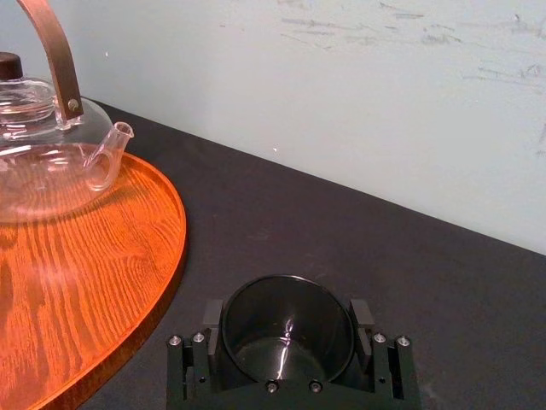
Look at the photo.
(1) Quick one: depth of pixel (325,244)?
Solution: Maybe 0.303 m.
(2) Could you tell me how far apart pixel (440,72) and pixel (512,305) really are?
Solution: Around 0.208 m, point to point.
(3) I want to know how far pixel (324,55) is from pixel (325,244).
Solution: Close to 0.193 m.
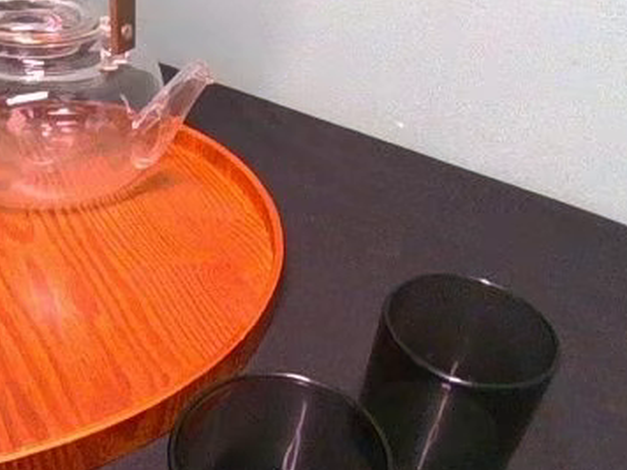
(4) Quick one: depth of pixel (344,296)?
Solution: Maybe 0.355 m.
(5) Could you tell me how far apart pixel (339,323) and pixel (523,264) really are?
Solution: Around 0.129 m, point to point.
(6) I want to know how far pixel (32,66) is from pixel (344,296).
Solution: Close to 0.198 m.
